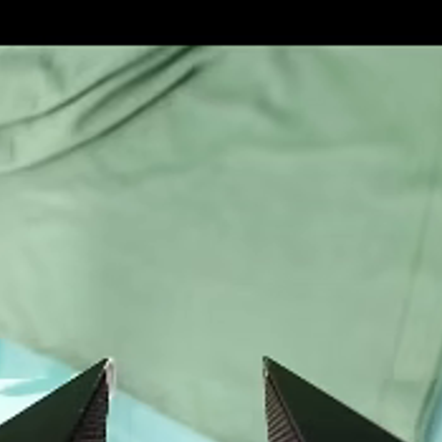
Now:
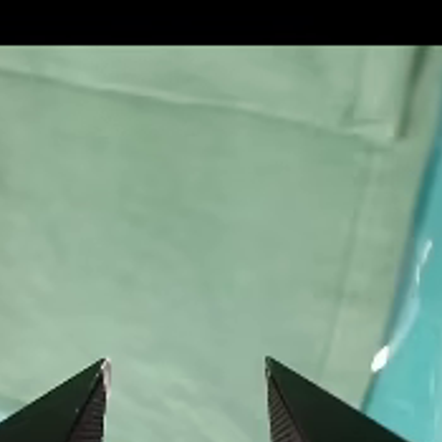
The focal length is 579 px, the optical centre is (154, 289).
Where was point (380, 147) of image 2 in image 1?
out of view
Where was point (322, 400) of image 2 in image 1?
on the gripper
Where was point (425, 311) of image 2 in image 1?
out of view
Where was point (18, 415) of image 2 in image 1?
on the gripper
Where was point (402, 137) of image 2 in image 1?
out of view
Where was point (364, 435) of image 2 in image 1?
on the gripper
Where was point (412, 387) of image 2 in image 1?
out of view
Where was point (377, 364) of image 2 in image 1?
out of view
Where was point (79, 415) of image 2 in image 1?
on the gripper
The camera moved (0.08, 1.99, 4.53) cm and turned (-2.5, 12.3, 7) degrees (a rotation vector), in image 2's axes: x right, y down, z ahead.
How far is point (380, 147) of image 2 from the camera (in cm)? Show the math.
Match in image 1: out of view, so can't triangulate
Estimated depth ≈ 26.7 cm
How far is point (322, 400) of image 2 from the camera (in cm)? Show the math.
Match in image 1: it moves with the camera, so can't triangulate
Estimated depth ≈ 13.8 cm
